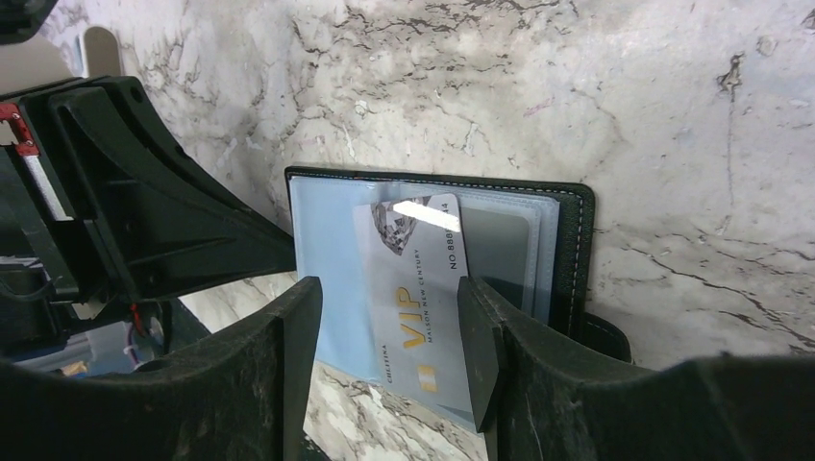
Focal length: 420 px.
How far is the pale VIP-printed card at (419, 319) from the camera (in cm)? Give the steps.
Actual size ~ 9.1 cm
Opposite edges: (404, 200), (431, 406)
Size in the image = sqrt((431 - 404)**2 + (406 - 200)**2) = 208 px
Distance = focal length * actual size / size in the image = 420 * 9.1 / 208 = 18.4 cm
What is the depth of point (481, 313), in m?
0.112
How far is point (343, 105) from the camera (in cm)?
19.2
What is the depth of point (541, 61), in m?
0.130
